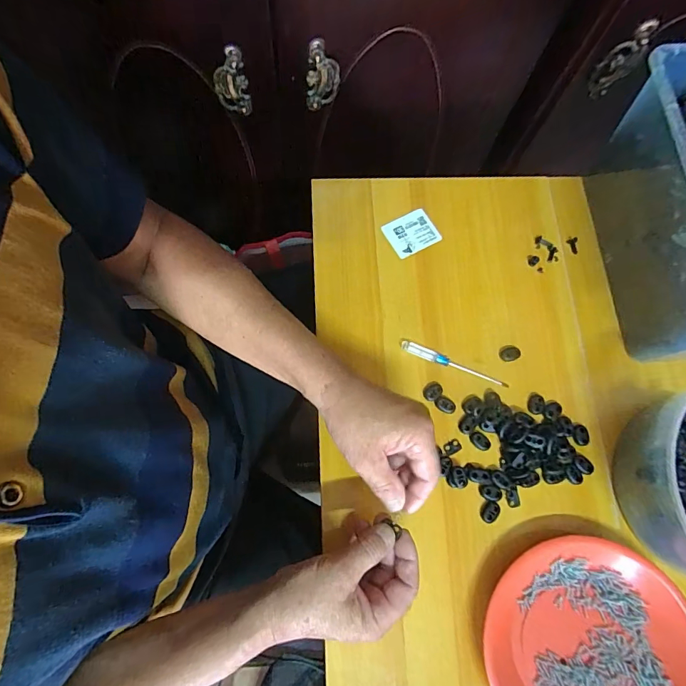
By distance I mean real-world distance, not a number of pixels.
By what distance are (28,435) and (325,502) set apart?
0.290 meters

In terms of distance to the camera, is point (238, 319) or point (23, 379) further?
point (238, 319)

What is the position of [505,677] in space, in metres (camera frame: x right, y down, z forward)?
(0.147, 0.307, 0.371)

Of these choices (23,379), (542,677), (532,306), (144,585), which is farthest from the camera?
(532,306)

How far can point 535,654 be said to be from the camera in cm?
38.2

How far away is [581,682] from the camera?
0.374 metres

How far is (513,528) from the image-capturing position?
422 millimetres

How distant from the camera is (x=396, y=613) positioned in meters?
0.318

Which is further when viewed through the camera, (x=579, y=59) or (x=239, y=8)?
(x=579, y=59)

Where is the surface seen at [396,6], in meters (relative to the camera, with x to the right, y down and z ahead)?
(0.055, -0.373, 0.502)

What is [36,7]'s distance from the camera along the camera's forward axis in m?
0.428

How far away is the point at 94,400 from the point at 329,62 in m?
0.504

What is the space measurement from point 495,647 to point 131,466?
365mm

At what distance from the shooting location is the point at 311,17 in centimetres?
49.0

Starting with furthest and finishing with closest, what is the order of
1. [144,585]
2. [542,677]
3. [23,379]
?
[542,677], [144,585], [23,379]

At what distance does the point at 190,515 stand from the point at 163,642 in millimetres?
98

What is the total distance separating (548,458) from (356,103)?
0.517 metres

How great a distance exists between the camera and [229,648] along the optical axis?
0.293 metres

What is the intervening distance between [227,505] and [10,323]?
302 mm

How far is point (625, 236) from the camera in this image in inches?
21.69

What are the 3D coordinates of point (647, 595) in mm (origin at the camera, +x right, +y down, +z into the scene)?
(284, 239, 399)

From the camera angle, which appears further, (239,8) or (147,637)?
(239,8)

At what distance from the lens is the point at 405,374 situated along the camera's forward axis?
459 millimetres
